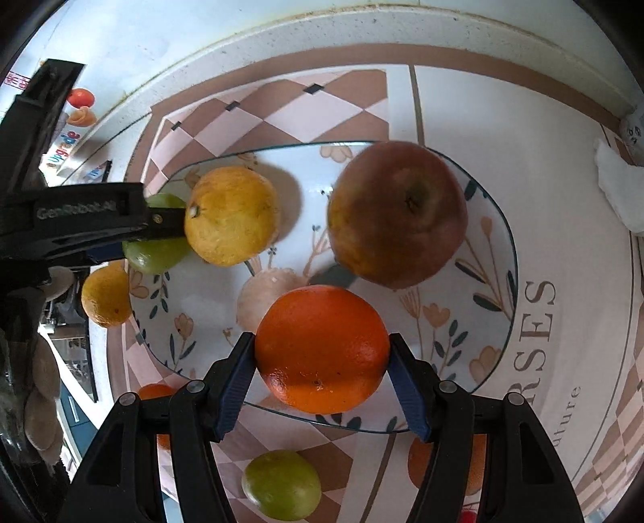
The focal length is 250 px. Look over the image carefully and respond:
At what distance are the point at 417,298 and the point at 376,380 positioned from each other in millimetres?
58

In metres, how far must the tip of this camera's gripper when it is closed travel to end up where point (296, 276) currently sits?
0.046

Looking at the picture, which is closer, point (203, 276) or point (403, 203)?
point (403, 203)

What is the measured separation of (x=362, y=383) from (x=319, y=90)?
0.699 ft

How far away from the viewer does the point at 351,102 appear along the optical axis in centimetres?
16.0

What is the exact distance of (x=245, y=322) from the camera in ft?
0.532

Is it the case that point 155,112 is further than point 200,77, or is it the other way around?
point 155,112

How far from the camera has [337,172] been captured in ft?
0.464

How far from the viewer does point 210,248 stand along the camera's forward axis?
0.400 feet

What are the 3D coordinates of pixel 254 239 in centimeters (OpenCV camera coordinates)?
(-3.4, -1.8, 12.8)

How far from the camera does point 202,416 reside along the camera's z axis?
62 mm

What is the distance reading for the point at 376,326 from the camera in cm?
9.4

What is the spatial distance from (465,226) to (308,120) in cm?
14.7

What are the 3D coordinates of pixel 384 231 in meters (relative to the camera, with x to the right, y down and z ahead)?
(0.023, -0.015, 0.086)

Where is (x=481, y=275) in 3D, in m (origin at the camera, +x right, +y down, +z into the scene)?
(0.088, 0.001, 0.115)

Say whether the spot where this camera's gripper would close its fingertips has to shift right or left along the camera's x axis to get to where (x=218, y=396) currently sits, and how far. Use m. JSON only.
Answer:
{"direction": "left", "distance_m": 0.034}

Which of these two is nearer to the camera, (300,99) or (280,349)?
(280,349)

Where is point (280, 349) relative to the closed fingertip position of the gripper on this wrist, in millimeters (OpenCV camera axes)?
(-17, -7, -35)

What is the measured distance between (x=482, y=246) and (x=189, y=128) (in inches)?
11.33

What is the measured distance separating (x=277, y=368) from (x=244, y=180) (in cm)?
9.2

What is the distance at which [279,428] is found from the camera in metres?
0.159

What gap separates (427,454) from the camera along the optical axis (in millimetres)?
94

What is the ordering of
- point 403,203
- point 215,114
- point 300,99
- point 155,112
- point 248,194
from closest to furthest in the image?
point 403,203 → point 248,194 → point 300,99 → point 215,114 → point 155,112

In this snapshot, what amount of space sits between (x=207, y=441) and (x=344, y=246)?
0.085m

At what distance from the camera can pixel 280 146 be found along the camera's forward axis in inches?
5.54

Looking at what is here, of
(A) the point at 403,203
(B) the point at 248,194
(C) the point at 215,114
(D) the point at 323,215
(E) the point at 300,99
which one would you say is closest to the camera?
(A) the point at 403,203

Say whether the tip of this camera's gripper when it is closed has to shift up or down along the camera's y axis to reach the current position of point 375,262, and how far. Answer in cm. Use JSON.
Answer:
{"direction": "up", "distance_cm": 4.1}
